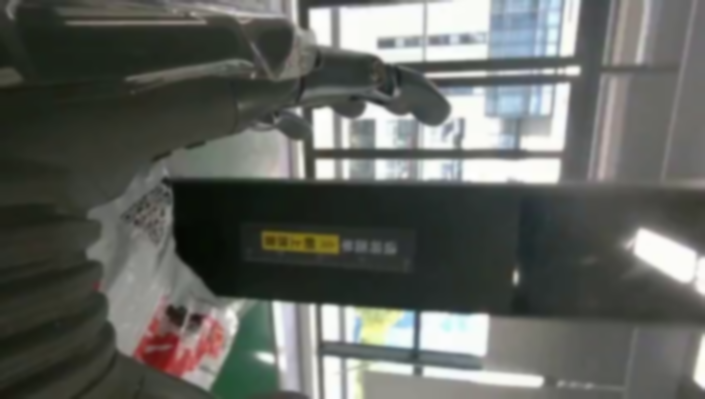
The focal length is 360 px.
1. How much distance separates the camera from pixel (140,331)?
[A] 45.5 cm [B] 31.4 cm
B
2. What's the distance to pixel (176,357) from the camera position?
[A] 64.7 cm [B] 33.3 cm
B
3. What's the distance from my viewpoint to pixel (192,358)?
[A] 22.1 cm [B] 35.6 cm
B
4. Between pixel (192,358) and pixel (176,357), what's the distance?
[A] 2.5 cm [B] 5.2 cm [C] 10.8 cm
A
